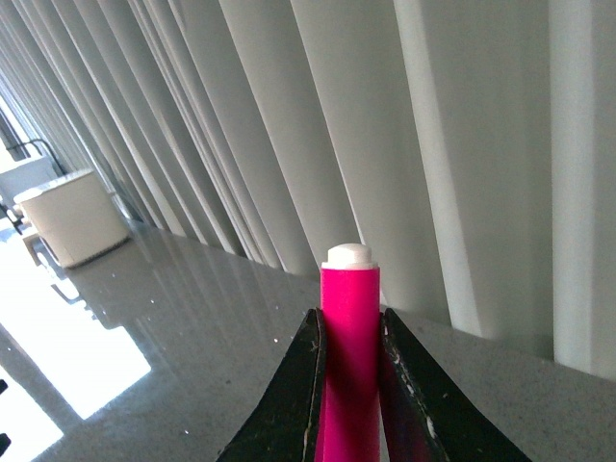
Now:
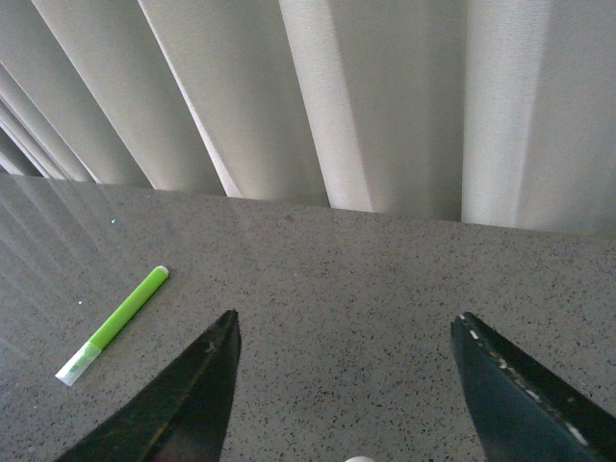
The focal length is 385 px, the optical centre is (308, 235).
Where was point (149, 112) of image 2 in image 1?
[334, 240]
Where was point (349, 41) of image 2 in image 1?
[472, 241]
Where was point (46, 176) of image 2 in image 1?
[248, 257]
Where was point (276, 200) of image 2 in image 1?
[412, 311]
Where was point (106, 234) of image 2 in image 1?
[292, 313]
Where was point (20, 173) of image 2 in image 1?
[232, 251]
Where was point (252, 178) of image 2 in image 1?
[397, 295]
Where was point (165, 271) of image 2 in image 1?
hidden
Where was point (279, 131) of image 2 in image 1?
[420, 269]
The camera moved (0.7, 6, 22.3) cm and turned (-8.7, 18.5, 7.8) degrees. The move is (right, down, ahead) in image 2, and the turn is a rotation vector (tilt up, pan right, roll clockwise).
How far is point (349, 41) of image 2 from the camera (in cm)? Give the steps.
Same point in image 1: (472, 241)
Lens distortion: small
Without the rotation = (472, 241) rotated by (8.7, -18.5, -7.8) degrees = (336, 171)
Shift in y = 171 − 41 = 130 px
Pixels from centre = 171 − 235 = -64 px
Depth = (focal length × move down − pixels from centre × move ahead) / shift = (385 × 6 − (-64) × 22.3) / 130 = (2310 − (-1427.2)) / 130 = 3737.2 / 130 = 28.7 cm
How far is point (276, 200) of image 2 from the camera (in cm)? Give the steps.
Same point in image 1: (412, 311)
Lens distortion: small
Without the rotation = (412, 311) rotated by (8.7, -18.5, -7.8) degrees = (290, 244)
Shift in y = 244 − 200 = 44 px
Pixels from centre = 244 − 235 = 9 px
Depth = (focal length × move down − pixels from centre × move ahead) / shift = (385 × 6 − 9 × 22.3) / 44 = (2310 − 200.7) / 44 = 2109.3 / 44 = 47.9 cm
